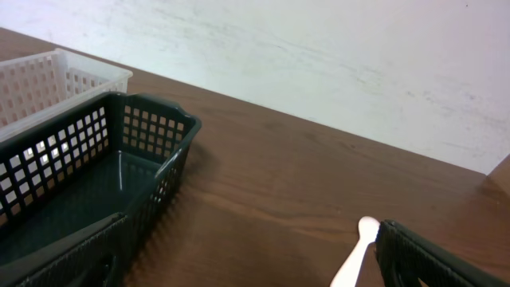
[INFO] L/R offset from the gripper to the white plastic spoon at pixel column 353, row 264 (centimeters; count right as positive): 12
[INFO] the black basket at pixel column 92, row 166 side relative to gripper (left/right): left
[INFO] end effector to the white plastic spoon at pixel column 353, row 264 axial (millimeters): 147
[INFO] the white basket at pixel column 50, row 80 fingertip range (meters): 0.41
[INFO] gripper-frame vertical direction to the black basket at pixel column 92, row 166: down
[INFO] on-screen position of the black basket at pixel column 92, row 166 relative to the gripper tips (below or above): above
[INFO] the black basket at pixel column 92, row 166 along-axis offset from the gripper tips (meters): 0.20
